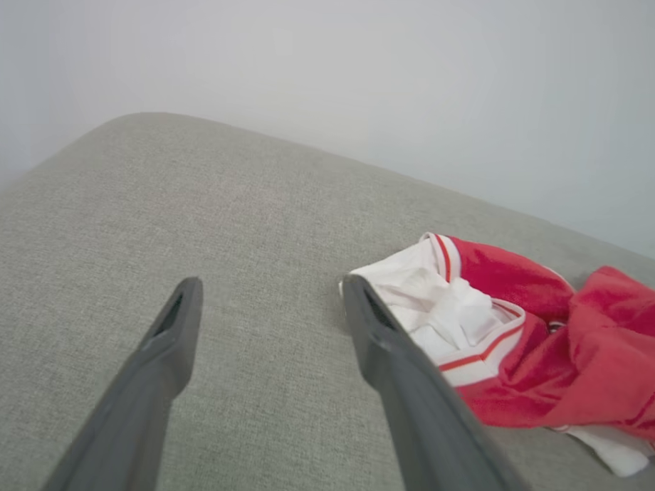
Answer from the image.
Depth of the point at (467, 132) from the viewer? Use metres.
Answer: 0.613 metres
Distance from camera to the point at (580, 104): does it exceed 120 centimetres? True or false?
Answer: False
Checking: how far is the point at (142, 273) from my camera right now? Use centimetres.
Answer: 23.1 centimetres
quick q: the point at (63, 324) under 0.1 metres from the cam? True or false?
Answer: False
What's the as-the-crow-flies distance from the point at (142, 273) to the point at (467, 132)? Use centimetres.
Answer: 56.0 centimetres
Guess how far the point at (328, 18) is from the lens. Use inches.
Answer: 20.6 inches
